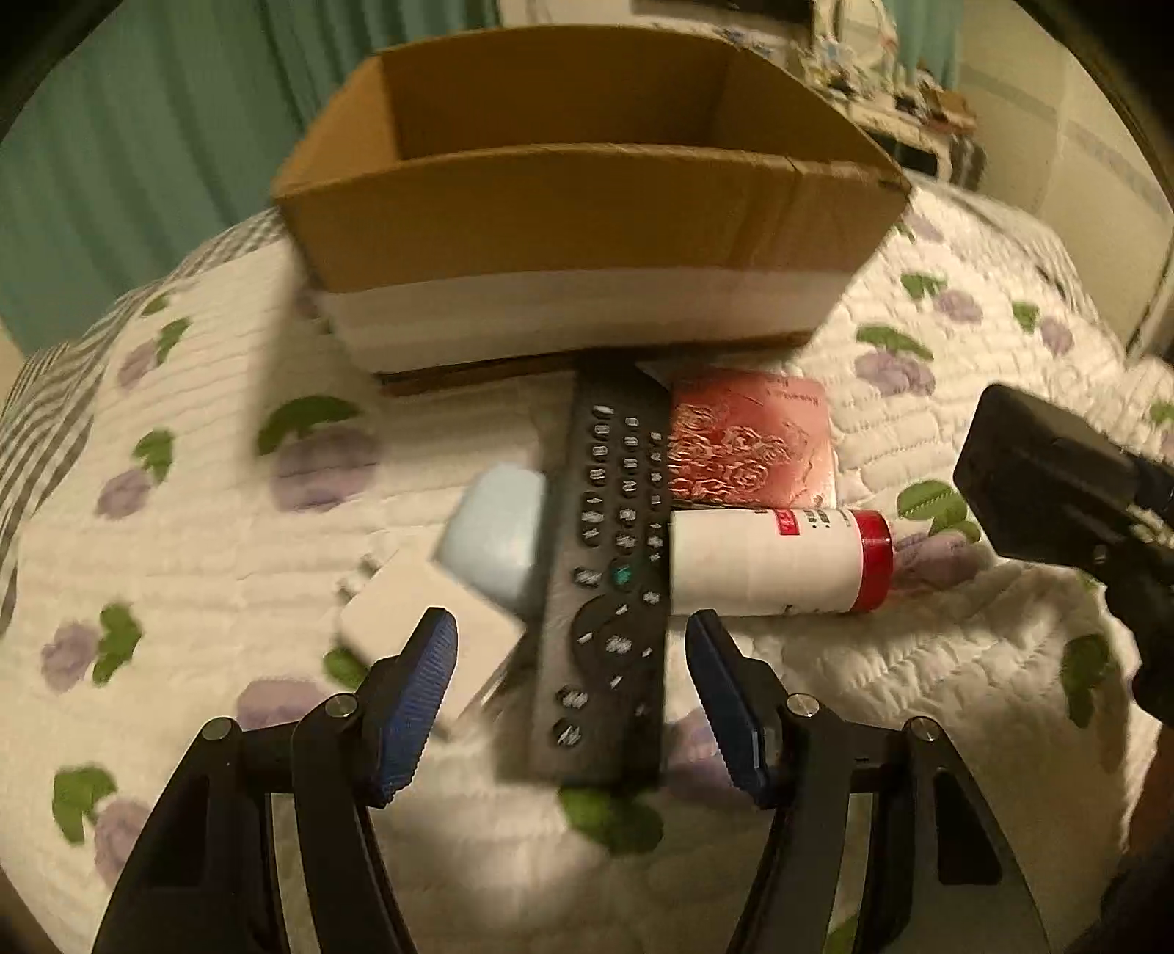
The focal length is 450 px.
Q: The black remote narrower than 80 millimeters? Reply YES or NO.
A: YES
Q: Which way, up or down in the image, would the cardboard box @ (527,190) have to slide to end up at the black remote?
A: down
